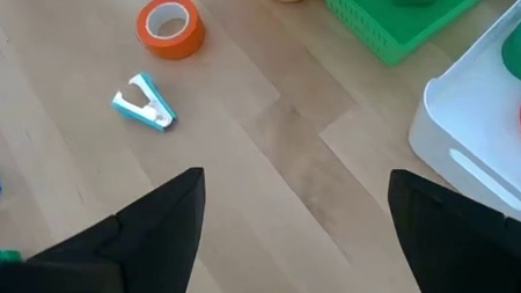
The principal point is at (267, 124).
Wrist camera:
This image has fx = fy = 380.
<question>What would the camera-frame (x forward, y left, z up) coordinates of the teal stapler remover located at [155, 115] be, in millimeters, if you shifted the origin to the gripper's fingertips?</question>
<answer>[231, 110, 24]</answer>
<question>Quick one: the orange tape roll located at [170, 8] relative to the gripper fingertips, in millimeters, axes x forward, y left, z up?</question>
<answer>[265, 105, 131]</answer>
